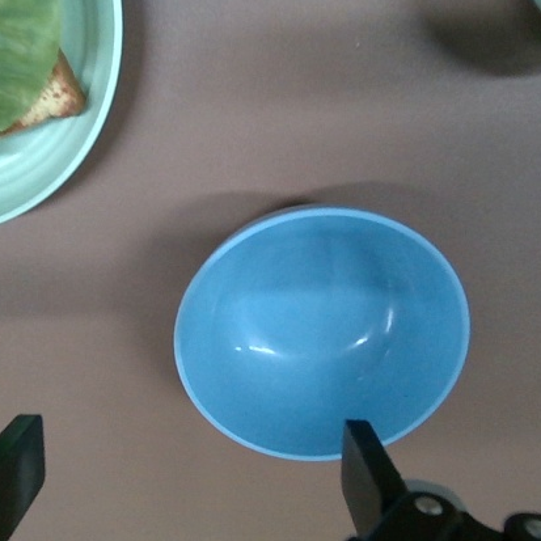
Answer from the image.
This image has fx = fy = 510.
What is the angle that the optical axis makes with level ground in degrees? 66°
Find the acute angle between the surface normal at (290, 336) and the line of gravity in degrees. 9°
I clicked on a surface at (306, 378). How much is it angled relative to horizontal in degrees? 37°
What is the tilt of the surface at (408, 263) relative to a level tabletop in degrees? 65°
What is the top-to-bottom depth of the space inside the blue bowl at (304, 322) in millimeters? 50 mm
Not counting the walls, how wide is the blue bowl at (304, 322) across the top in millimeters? 129 mm
